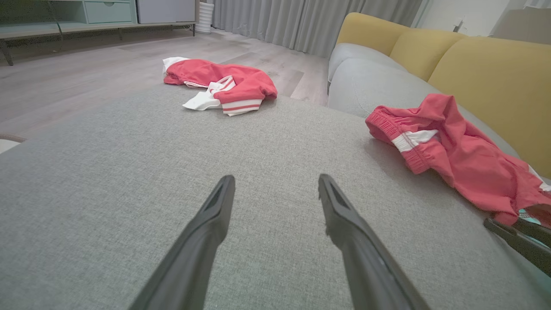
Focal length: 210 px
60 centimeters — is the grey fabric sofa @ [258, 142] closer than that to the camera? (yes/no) yes
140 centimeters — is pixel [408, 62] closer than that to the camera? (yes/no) no
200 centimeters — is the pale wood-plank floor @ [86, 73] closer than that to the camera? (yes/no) yes
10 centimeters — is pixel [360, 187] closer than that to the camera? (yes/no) no
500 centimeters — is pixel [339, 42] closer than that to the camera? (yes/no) yes
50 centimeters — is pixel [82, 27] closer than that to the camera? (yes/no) no
